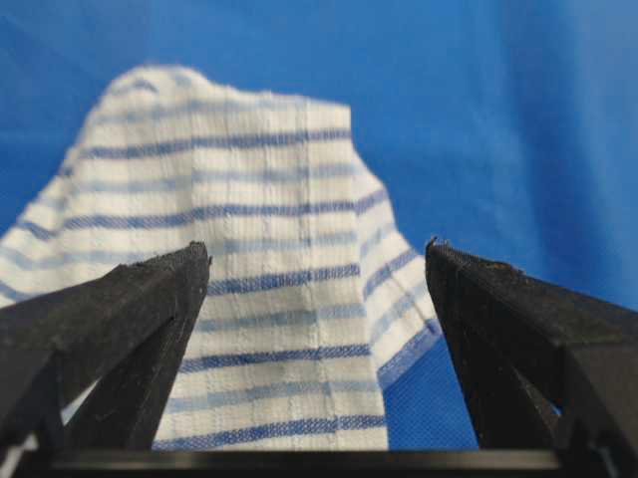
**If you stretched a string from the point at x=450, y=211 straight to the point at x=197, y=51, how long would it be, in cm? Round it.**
Approximately 13 cm.

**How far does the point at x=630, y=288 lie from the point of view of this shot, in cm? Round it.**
Looks like 22 cm.

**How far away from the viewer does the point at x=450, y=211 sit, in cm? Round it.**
Roughly 24 cm.

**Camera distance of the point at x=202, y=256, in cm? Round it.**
Estimated at 16 cm.

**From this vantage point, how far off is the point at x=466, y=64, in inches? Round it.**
Maybe 11 in.

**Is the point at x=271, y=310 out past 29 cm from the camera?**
Nope.

